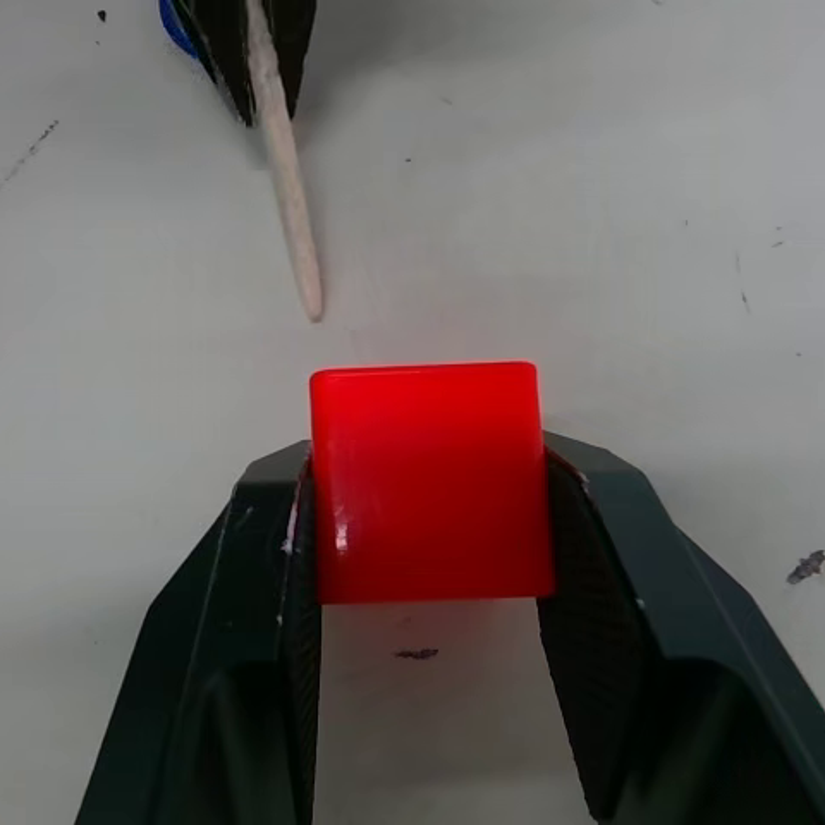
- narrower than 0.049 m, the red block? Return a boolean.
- True
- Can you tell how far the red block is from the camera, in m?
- 0.081 m
